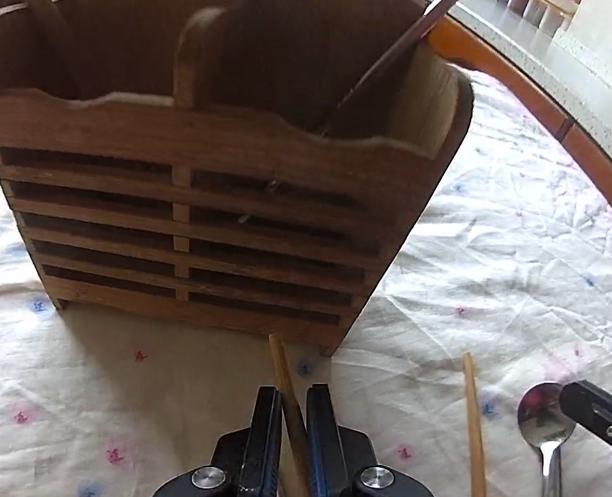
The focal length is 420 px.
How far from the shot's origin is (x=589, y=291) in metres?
0.278

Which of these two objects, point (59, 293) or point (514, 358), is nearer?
point (59, 293)

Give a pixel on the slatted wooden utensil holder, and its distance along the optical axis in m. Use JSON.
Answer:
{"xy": [201, 212], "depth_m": 0.135}

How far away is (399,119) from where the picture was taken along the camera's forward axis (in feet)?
0.473

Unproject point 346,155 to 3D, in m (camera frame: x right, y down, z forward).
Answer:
(0.011, -0.026, 0.114)

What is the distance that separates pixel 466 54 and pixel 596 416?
72.4cm

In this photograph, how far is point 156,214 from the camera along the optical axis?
133 millimetres

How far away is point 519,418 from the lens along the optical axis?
191mm

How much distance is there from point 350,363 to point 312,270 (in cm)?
6.7

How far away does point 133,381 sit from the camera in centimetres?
16.4

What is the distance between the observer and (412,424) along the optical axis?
180 millimetres

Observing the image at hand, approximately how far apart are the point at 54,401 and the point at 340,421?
12.7cm

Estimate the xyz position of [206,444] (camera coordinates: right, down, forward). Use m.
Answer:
(-0.040, 0.079, 0.154)

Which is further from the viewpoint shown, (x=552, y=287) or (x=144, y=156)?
(x=552, y=287)

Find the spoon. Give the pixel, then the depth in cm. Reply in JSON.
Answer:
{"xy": [544, 423], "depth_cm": 18.6}

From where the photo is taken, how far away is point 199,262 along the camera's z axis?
0.148 m

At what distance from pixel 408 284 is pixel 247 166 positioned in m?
0.148

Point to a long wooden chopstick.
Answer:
(280, 369)

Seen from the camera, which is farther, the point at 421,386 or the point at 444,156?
the point at 421,386

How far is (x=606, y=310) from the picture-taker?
0.885ft
